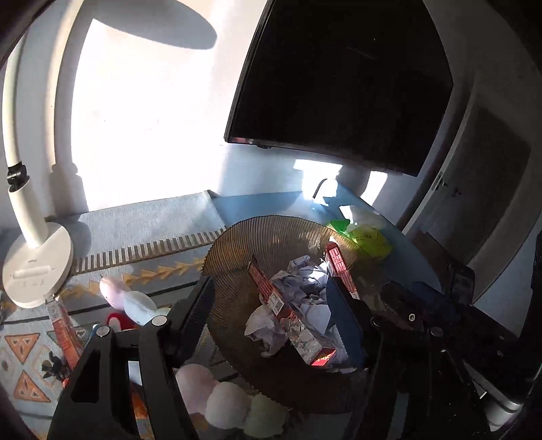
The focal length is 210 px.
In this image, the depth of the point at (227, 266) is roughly 0.236 m.
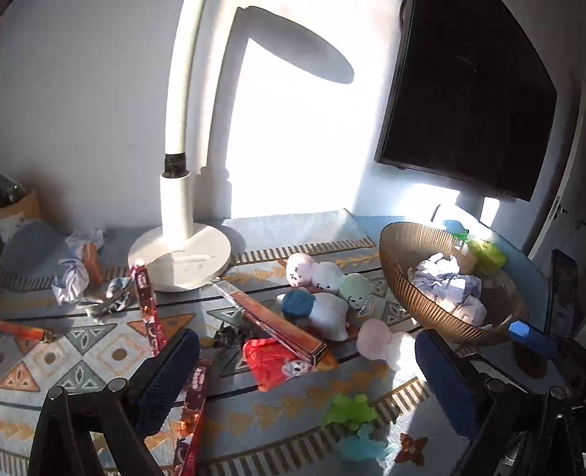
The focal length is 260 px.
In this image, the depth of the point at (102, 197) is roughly 0.350 m.
